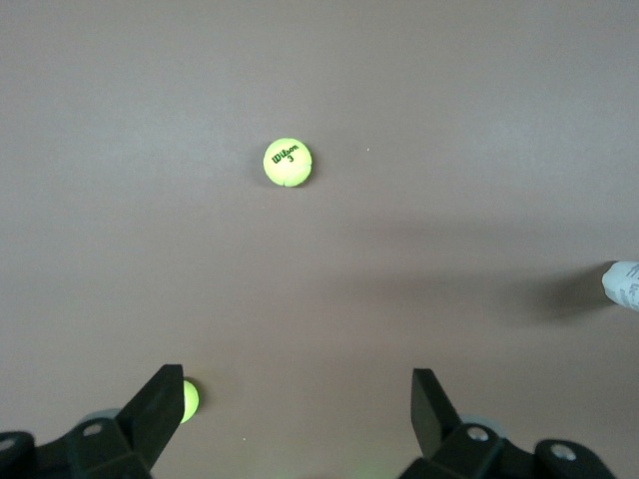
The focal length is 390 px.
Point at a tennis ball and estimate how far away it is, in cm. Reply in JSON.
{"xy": [287, 157], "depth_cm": 53.0}
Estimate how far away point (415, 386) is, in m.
0.167
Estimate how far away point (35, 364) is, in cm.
63.7
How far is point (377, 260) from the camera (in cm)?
61.9
